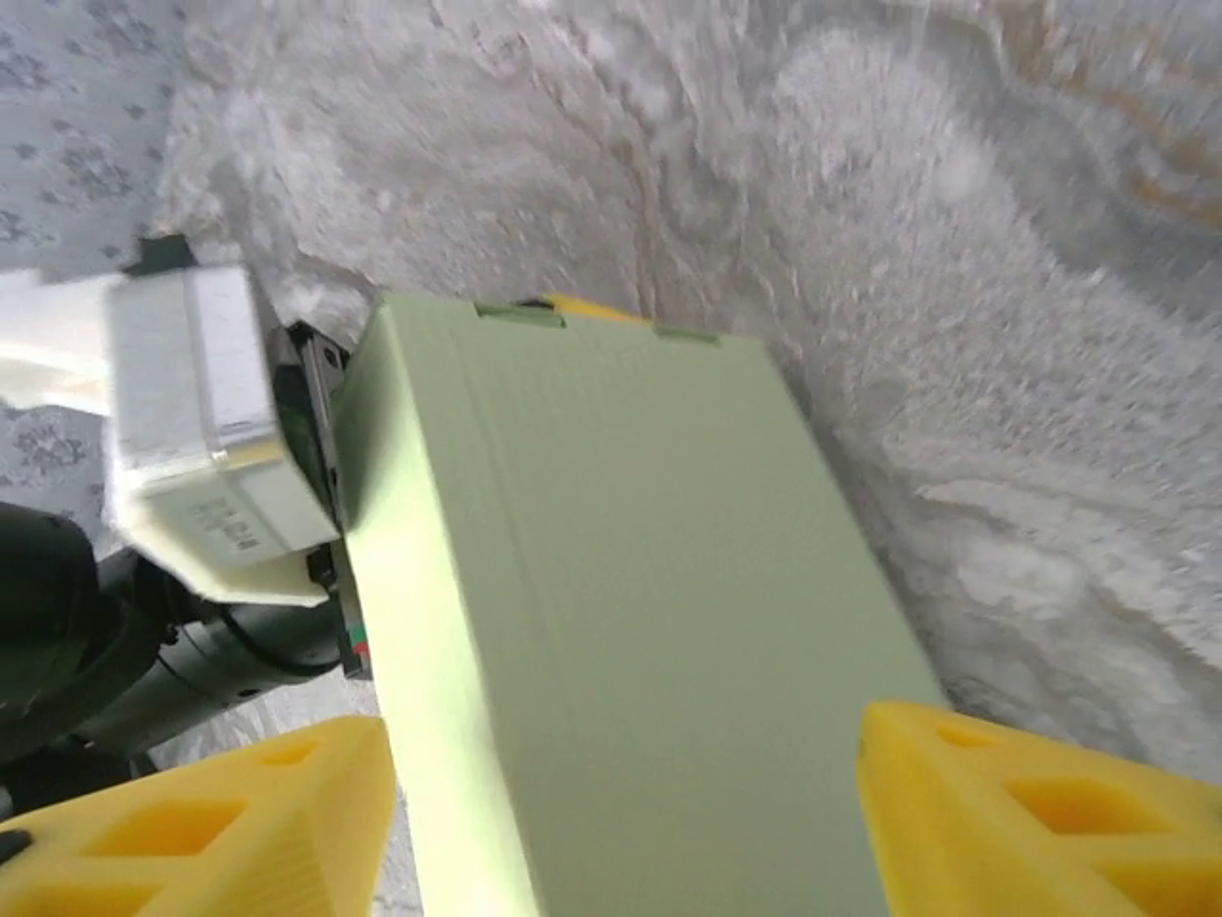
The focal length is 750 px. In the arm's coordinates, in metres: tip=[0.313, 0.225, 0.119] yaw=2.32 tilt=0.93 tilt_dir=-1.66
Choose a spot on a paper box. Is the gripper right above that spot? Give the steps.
Paper box: at (629, 574)
Going straight down, the gripper lands at: (748, 714)
Gap right in the image ≈ -0.016 m
Gap up in the image ≈ 0.021 m
Image right, in the arm's axes = (cos(yaw), sin(yaw)) = (cos(2.32), sin(2.32)) = (-0.681, 0.732)
Image up, in the arm's axes = (-sin(yaw), cos(yaw)) = (-0.732, -0.681)
Move = gap right × image right + gap up × image up = -0.016 × (-0.681, 0.732) + 0.021 × (-0.732, -0.681) = (-0.004, -0.026) m
New position = tip + move = (0.313, 0.225) + (-0.004, -0.026) = (0.309, 0.199) m
Distance to move = √((-0.004)² + (-0.026)²) = 0.026 m
Lined up (within 0.02 m)? 0.026 ≥ 0.02, so no
